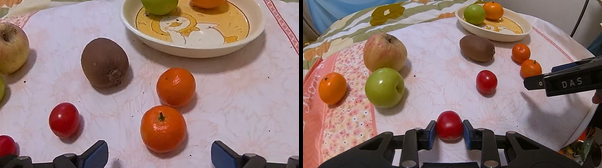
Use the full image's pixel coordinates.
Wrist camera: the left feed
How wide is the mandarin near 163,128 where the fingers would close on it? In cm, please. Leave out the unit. 3.8
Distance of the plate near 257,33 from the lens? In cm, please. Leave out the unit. 21.9
